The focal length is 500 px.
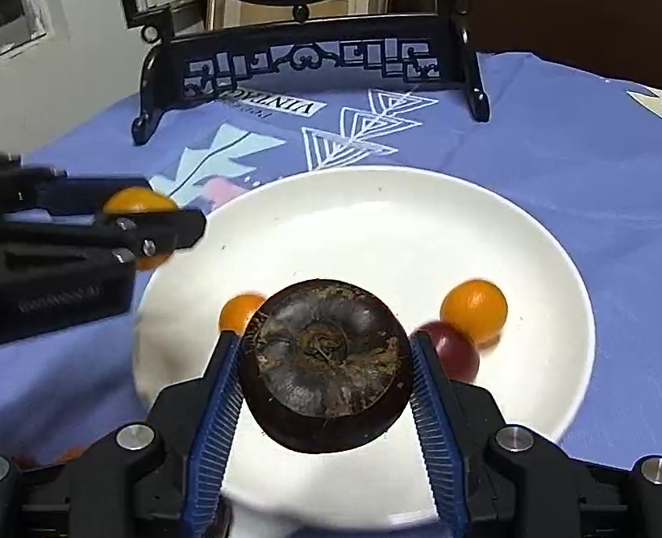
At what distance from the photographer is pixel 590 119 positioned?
459mm

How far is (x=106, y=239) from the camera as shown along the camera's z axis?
148 mm

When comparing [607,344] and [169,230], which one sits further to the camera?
[607,344]

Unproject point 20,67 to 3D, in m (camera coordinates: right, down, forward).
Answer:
(-0.863, -0.535, 1.093)

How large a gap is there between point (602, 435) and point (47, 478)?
246 millimetres

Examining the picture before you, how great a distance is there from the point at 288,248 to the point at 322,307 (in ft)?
0.757

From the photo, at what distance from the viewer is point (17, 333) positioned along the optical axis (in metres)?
0.111

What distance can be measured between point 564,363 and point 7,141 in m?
1.430

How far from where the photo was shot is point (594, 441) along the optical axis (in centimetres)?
21.9

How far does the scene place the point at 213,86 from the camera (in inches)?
21.48

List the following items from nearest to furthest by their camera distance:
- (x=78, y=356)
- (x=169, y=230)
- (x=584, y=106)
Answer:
(x=169, y=230)
(x=78, y=356)
(x=584, y=106)

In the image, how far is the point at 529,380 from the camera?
242mm

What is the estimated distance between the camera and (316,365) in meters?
0.107

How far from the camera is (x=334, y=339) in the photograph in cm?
11.0

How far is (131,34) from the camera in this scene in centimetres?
132.1

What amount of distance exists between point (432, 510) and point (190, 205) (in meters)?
0.312

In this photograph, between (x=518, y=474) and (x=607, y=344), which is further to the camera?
(x=607, y=344)

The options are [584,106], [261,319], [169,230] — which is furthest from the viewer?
[584,106]

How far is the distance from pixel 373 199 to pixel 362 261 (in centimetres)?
5.3

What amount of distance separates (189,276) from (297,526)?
0.551ft

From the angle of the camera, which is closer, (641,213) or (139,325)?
(139,325)

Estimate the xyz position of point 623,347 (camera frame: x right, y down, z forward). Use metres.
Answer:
(0.173, 0.050, 0.257)

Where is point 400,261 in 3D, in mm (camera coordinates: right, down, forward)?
(46, -5, 327)
